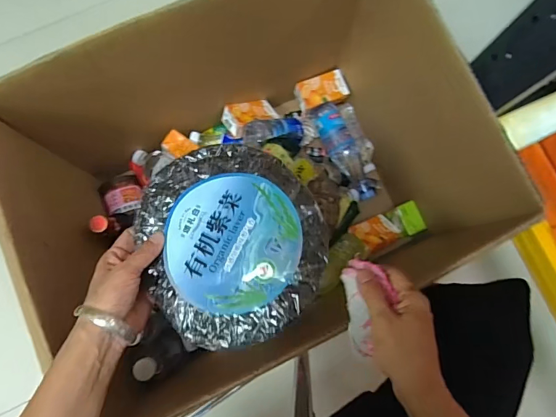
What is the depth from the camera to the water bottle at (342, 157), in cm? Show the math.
Edges: (318, 107), (372, 197)
Physical span across the line of sight ≈ 23.2 cm
Apparent span = √((372 - 318)² + (197 - 107)²) = 105 px
Focal length ≈ 400 px
Depth = focal length × physical span / apparent span = 400 × 23.2 / 105 = 88.4 cm
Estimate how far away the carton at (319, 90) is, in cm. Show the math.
Edges: (297, 99), (346, 81)
Physical span across the line of sight ≈ 12.0 cm
Apparent span = √((346 - 297)² + (99 - 81)²) = 52 px
Depth = focal length × physical span / apparent span = 400 × 12.0 / 52 = 92.3 cm
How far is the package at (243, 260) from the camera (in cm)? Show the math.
Edges: (231, 143), (231, 348)
Physical span across the line of sight ≈ 21.4 cm
Apparent span = 348 - 143 = 205 px
Depth = focal length × physical span / apparent span = 400 × 21.4 / 205 = 41.8 cm
